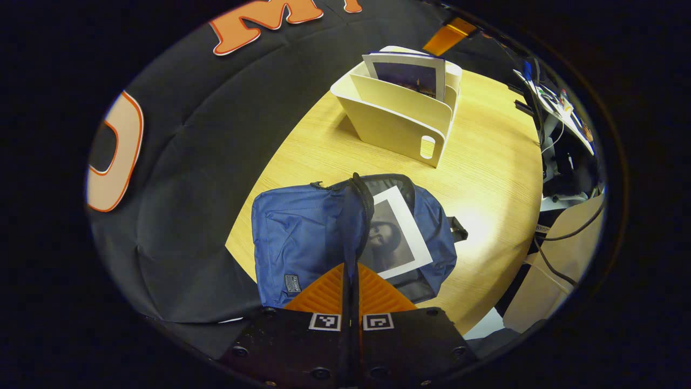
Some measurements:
Out of the surface at [441, 219] and the surface at [251, 262], which is closer in? Return JSON.
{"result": "surface at [441, 219]"}
At what distance from the camera does the surface at [257, 139] appear? I need it in inches. Round it. Return JSON.
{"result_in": 16}
Give the depth of the surface at [441, 253] relative to the camera. I need it in inches. Round it. Return JSON.
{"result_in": 10}
